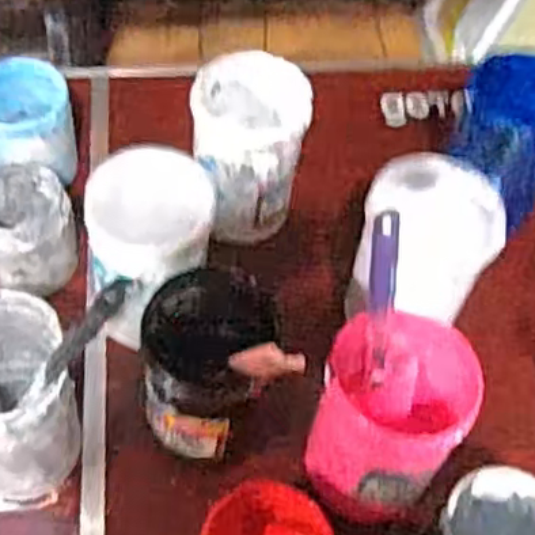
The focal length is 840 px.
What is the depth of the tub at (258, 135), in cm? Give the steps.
Edges: (251, 50), (251, 244)
True span ~ 16.8 cm
Span in the image = 244 - 50 = 194 px
Depth = focal length * true span / span in the image = 840 * 16.8 / 194 = 72.7 cm
